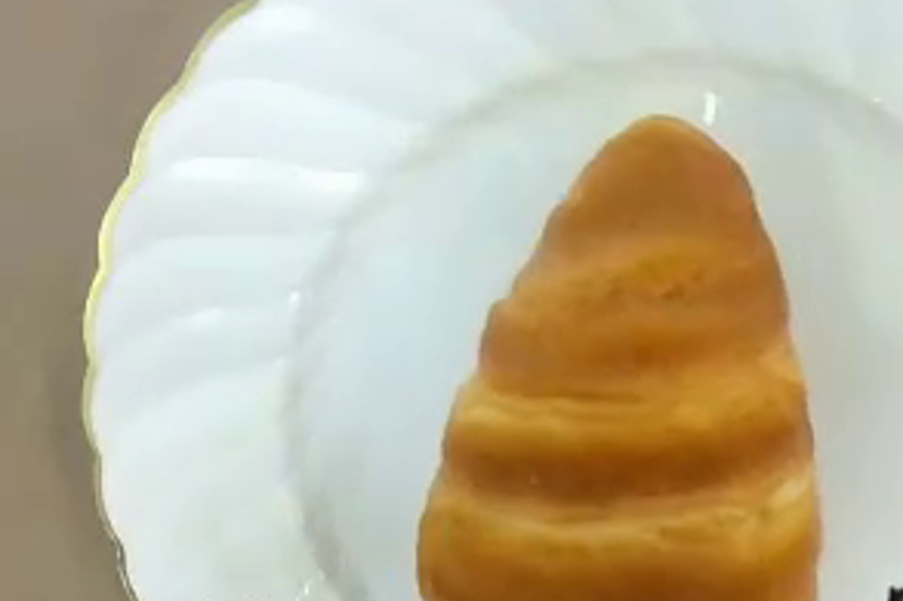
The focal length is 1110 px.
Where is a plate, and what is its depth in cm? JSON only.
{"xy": [269, 174], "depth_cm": 19.3}
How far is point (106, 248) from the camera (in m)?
0.20
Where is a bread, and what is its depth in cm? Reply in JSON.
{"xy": [627, 488], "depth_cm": 16.4}
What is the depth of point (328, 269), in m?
0.20
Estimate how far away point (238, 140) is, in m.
0.19
